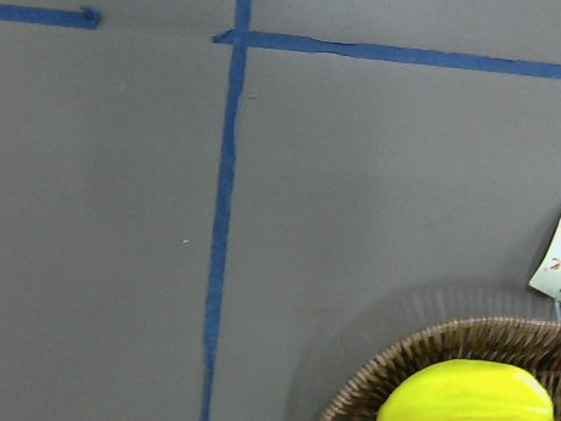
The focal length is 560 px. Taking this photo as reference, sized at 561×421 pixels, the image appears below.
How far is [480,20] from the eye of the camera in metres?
0.370

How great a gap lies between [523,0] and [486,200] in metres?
0.136

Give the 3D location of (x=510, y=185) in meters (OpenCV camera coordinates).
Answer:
(0.152, -0.017, 0.364)

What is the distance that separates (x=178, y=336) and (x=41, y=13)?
8.64 inches

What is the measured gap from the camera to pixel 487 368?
0.313 m

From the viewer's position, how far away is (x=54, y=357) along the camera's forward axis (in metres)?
0.358

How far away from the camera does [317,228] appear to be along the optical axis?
36.2 cm

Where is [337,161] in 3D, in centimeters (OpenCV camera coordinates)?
(3.7, -3.2, 36.5)

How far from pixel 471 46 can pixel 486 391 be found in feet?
0.722

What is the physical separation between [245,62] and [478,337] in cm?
22.4

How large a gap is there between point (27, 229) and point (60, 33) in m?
0.124

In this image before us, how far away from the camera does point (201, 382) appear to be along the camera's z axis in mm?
357

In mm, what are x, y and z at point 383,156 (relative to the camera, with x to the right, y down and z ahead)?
(68, -35, 365)

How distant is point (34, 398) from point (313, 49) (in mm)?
281

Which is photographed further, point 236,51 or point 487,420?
point 236,51

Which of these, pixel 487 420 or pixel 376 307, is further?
pixel 376 307

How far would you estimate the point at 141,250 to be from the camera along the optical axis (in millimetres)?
362

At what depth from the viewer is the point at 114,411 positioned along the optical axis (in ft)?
1.169

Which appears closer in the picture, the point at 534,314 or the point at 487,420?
the point at 487,420

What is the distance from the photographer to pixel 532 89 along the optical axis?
36.7 cm

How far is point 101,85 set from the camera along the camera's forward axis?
367 mm
